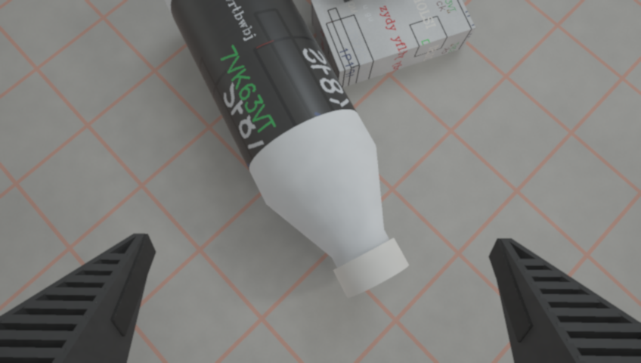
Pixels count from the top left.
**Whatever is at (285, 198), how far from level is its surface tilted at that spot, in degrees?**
54 degrees

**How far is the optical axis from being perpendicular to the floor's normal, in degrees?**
77 degrees

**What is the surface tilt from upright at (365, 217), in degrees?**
58 degrees

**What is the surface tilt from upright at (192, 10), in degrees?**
48 degrees

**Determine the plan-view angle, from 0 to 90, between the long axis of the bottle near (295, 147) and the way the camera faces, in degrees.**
30 degrees

